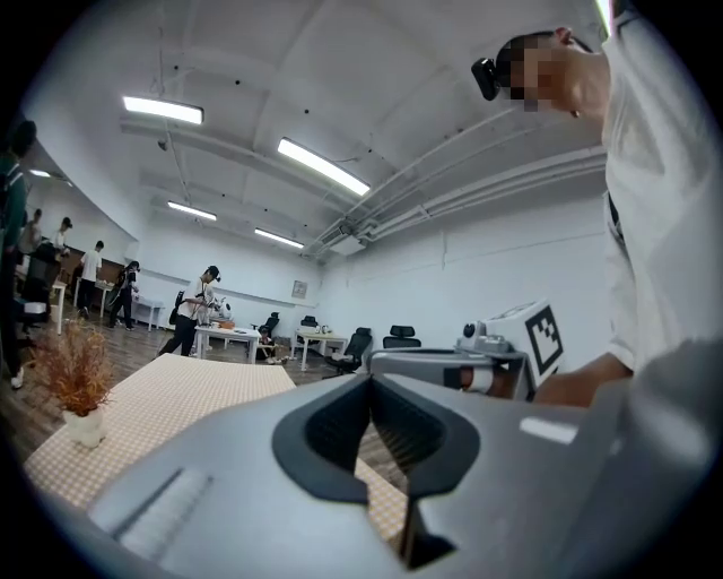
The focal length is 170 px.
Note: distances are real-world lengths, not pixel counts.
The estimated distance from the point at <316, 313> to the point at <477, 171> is 5.311 m.
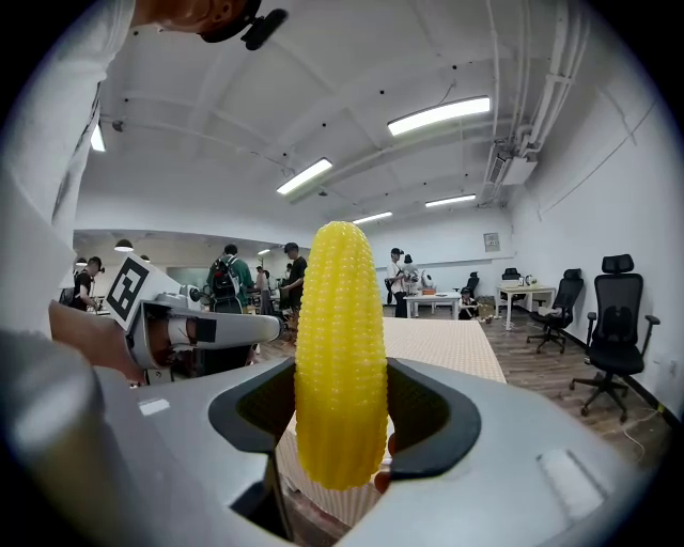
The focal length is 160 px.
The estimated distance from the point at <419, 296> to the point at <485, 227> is 3.608 m.
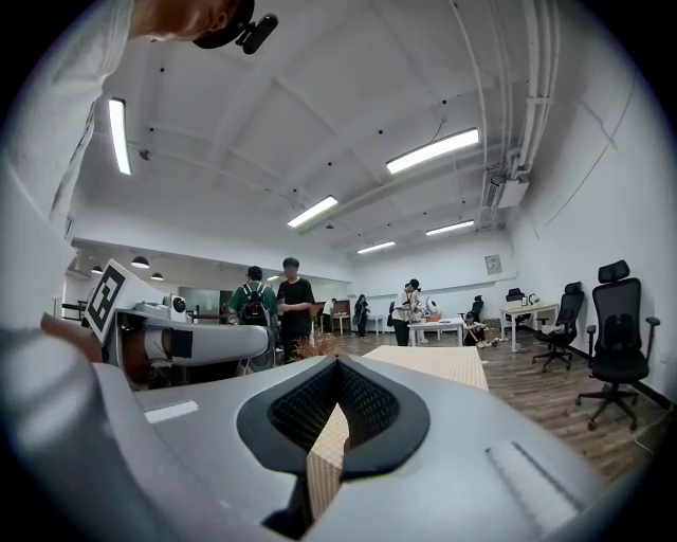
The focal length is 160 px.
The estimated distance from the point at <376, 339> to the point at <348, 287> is 2.592 m.
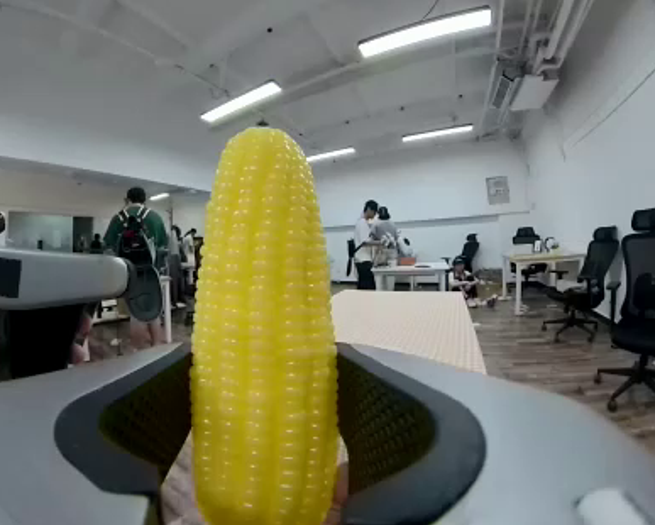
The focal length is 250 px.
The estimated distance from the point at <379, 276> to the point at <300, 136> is 3.460 m.
